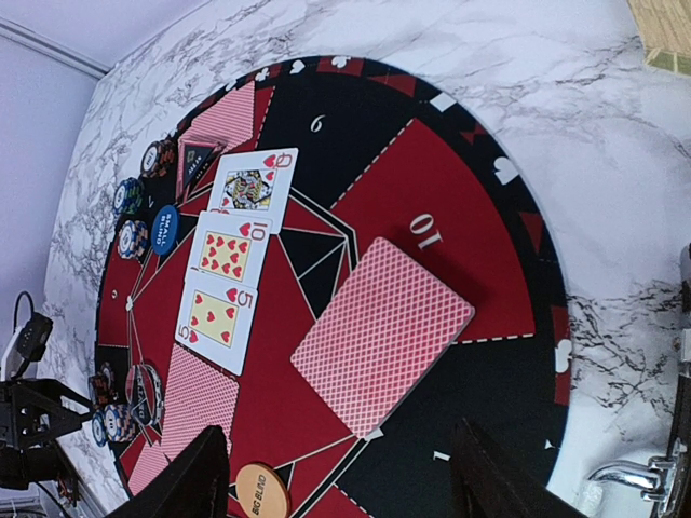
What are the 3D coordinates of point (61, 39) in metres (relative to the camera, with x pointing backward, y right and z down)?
(-0.526, -0.564, -0.445)

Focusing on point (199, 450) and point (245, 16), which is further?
point (245, 16)

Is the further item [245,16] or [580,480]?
[245,16]

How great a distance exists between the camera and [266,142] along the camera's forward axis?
0.275 metres

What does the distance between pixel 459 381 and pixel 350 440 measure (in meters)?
0.072

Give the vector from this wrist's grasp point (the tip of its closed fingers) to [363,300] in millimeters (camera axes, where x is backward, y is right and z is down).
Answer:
(-98, 13, -29)

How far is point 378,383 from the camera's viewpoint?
178mm

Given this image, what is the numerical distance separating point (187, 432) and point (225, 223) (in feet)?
0.576

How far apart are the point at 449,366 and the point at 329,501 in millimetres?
112

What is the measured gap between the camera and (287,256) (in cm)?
24.2

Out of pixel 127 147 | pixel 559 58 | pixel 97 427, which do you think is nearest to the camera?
pixel 559 58

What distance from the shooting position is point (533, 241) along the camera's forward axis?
0.535 feet

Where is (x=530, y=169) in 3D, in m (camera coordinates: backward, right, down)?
(-0.170, 0.099, -0.044)

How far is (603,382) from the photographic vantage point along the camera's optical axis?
134 mm

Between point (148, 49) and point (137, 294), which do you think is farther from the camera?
point (148, 49)

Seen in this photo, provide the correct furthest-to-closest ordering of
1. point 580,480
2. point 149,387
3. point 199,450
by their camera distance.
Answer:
1. point 149,387
2. point 580,480
3. point 199,450

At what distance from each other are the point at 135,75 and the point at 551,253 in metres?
0.619

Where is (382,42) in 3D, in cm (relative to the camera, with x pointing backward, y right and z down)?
(-23.6, 3.3, -15.3)

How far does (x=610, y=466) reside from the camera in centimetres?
11.6

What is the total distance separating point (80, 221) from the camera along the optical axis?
1.644 ft

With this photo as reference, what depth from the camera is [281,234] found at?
249mm

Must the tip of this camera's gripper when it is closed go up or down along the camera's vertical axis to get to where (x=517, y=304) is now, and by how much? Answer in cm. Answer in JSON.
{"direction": "up", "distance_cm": 2.9}

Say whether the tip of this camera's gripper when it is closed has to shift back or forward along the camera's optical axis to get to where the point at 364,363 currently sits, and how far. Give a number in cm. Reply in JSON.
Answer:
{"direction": "forward", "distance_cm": 9.1}

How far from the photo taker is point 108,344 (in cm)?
37.1

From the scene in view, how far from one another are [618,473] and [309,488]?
174mm

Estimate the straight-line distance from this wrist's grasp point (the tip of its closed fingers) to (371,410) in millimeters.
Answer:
90

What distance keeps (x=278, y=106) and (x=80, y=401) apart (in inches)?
15.92
